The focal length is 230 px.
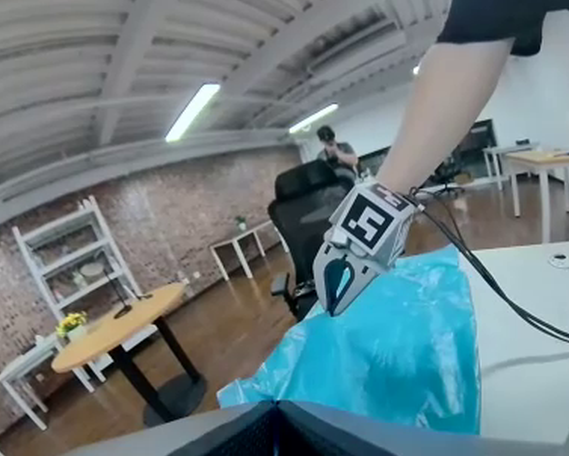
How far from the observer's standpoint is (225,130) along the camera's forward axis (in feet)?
14.074

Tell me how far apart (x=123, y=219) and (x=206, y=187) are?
5.514 ft

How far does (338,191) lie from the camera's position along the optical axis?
4.349 feet

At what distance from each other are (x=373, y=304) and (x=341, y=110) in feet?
20.479

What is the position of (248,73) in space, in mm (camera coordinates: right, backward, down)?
(-468, -3016, -2185)

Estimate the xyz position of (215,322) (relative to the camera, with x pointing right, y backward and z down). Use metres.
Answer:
(-0.816, -2.418, 1.080)

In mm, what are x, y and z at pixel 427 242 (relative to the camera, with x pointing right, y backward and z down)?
(1713, -2521, 107)

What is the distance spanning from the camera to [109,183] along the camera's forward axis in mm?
3013

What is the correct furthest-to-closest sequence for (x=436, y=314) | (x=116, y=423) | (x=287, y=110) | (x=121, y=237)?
(x=287, y=110) → (x=121, y=237) → (x=116, y=423) → (x=436, y=314)

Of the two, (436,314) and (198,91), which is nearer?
(436,314)

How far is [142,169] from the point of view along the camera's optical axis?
3.464 metres

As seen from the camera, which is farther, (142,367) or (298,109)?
(298,109)

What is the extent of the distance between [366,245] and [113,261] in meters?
3.260

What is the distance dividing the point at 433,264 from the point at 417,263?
0.137 ft

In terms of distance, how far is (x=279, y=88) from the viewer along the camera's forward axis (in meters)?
4.162

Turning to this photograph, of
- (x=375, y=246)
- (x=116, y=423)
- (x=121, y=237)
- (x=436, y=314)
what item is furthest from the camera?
(x=121, y=237)

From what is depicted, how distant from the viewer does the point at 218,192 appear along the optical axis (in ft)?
14.802

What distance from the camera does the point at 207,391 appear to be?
127.6 centimetres

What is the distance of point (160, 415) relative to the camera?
1.003 metres

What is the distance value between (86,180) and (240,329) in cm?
308.1

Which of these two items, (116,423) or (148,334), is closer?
(116,423)

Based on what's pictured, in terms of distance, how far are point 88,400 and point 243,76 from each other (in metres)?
4.479

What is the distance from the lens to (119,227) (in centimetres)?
298.8
